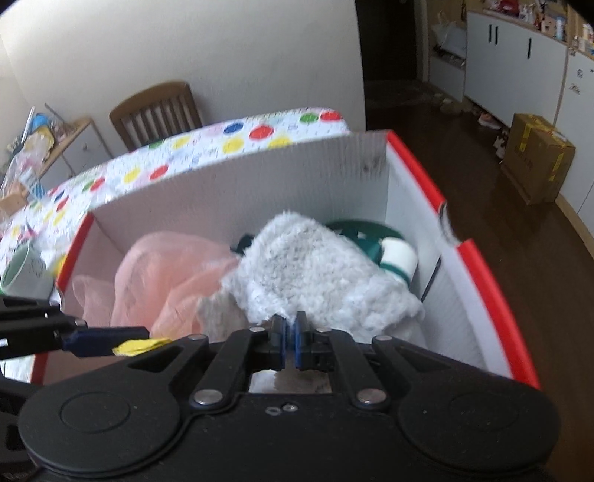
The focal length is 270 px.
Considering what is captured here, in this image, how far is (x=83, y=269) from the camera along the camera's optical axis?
186 millimetres

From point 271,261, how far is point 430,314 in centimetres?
11.6

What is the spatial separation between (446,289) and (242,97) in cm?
119.2

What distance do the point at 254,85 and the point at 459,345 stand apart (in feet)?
3.956

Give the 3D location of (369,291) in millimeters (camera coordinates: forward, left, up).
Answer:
(144, -42, -20)

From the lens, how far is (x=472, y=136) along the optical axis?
1.621 m

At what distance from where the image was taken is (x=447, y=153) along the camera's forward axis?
1.519 m

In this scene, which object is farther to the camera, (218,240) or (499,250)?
(499,250)

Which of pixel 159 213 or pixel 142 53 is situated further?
pixel 142 53

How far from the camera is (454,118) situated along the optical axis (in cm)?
181.0

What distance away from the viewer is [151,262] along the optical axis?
0.156 meters

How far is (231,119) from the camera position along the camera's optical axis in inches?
44.60

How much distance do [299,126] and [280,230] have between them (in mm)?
319

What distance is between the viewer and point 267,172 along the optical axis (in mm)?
211

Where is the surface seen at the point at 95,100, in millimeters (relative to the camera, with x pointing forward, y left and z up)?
(905, 917, 717)

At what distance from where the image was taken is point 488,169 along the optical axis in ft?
4.497

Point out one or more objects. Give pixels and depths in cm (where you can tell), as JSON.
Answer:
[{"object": "pale green cup", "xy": [22, 274]}, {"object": "white cloth", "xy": [308, 274], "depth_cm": 16.3}, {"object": "wooden chair", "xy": [156, 111], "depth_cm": 102.6}, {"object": "brown carton", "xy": [535, 163]}]

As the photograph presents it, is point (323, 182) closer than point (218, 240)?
Yes
